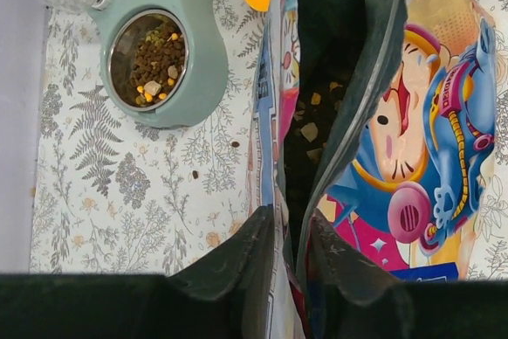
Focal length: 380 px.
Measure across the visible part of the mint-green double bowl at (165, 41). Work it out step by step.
Actual size ≈ 14.8 cm
Endpoints: (101, 41), (222, 41)
Size in the image = 222 − 101 = 121 px
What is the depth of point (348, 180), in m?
0.172
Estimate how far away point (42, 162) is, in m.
0.561
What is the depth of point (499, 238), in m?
0.352
